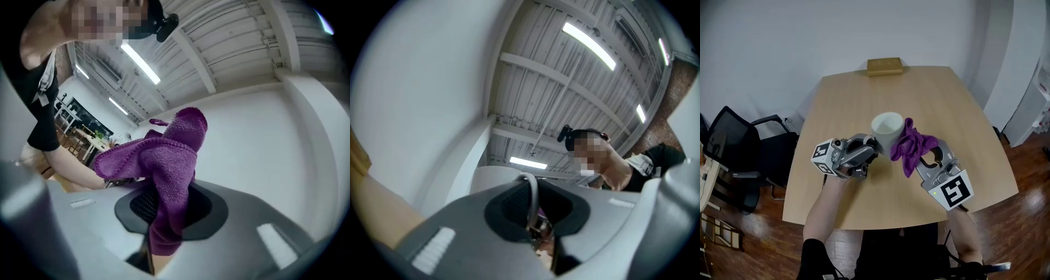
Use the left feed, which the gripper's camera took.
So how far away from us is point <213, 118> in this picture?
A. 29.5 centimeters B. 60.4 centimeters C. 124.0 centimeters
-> C.
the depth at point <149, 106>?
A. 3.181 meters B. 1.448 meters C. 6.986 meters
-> A.
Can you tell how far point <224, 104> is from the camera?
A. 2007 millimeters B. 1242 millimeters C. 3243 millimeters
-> B.
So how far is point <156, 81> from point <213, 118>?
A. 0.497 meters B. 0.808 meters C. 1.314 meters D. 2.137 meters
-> C.
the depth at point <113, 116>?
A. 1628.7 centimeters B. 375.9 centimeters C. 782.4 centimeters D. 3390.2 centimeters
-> B.
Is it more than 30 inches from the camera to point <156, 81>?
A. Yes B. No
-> A.
